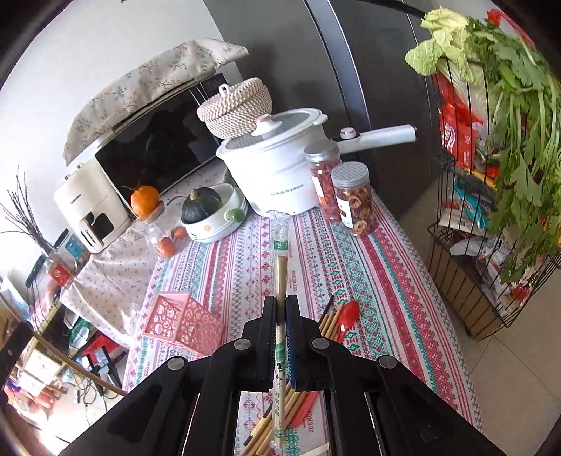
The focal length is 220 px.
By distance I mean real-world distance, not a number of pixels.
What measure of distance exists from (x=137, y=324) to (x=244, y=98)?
21.59 inches

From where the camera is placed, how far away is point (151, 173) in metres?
0.53

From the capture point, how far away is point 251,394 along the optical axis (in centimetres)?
24.2

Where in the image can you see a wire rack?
(491, 281)

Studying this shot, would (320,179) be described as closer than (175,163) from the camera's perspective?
Yes

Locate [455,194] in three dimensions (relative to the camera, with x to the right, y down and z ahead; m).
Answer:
(0.375, -0.114, 0.344)

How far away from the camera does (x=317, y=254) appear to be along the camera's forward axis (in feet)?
1.22

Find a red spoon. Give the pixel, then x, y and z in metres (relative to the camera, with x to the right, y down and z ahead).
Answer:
(349, 316), at (0.090, 0.093, 0.271)

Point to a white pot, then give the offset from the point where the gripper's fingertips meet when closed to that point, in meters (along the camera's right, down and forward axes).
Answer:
(277, 168), offset (-0.009, -0.174, 0.236)

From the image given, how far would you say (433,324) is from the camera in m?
0.21

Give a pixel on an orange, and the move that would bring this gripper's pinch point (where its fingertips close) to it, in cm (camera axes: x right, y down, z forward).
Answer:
(144, 200), offset (-34.0, -15.1, 31.9)

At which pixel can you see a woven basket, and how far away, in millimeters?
(235, 105), 355 millimeters

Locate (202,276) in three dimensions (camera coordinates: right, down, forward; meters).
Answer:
(-0.169, 0.063, 0.437)

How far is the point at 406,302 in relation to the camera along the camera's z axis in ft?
0.82

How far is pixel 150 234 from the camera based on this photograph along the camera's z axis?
0.49m

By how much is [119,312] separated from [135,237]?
0.32 meters

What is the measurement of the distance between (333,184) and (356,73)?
0.32m

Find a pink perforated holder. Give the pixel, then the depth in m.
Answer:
[182, 321], 0.251 m

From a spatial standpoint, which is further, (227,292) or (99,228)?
(99,228)

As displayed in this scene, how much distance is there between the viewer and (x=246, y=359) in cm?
7.3

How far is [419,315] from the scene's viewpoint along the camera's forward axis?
0.23 meters

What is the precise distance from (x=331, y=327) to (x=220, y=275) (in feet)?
0.82

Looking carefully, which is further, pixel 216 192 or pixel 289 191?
pixel 216 192
